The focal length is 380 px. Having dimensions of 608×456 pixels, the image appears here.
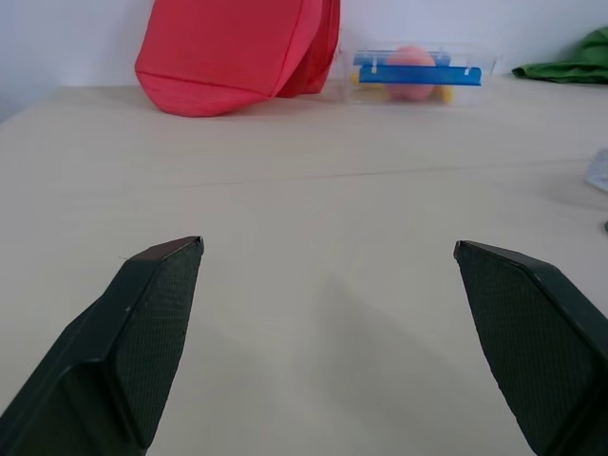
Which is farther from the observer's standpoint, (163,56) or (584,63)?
(584,63)

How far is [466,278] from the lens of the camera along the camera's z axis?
98mm

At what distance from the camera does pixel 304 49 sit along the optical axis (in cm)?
44.8

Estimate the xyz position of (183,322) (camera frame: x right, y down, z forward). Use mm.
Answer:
(-27, 21, 85)

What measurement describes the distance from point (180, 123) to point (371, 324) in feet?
1.245

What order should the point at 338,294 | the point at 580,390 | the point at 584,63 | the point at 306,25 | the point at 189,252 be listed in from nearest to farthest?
the point at 580,390 < the point at 189,252 < the point at 338,294 < the point at 306,25 < the point at 584,63

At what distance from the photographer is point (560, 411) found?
0.203 feet

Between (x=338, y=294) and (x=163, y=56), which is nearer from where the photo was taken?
(x=338, y=294)

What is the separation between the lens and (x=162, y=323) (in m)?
0.072

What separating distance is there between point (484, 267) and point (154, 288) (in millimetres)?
73

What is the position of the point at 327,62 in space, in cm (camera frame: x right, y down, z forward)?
(3.2, -22.4, 50.1)

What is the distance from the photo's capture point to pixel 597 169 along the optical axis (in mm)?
294

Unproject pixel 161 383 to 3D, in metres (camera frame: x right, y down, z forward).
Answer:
(-0.028, 0.030, 0.072)

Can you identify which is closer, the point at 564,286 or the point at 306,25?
the point at 564,286

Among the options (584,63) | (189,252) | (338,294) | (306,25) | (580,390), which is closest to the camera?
(580,390)

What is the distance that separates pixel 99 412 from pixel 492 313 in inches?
3.10

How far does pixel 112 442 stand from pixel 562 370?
2.97 inches

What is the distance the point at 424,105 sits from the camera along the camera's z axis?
51.2 cm

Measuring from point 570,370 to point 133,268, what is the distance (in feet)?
0.259

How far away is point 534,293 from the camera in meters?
0.069

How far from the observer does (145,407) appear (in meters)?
0.066

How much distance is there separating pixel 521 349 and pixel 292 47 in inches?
17.65

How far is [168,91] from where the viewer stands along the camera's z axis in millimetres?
464
